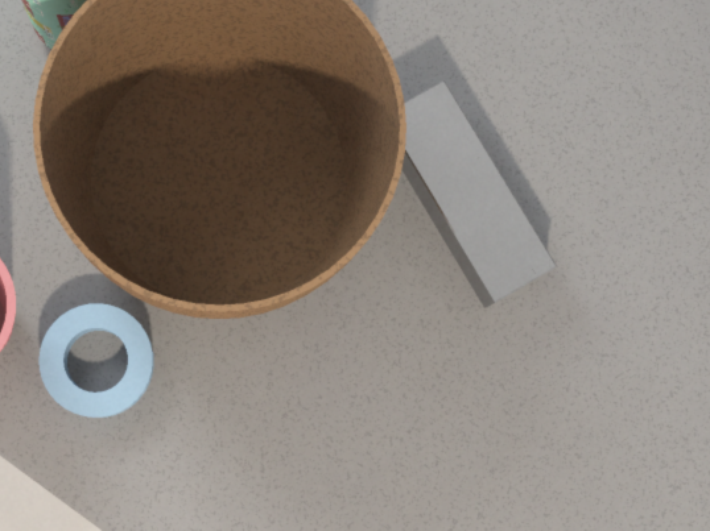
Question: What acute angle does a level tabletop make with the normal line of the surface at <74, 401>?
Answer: 90 degrees

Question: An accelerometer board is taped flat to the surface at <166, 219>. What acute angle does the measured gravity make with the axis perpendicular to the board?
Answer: 0 degrees

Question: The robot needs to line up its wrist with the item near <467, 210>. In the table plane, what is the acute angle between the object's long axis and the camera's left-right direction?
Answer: 60 degrees

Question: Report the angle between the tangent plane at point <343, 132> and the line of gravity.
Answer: 11 degrees

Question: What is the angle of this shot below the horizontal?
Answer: 82 degrees

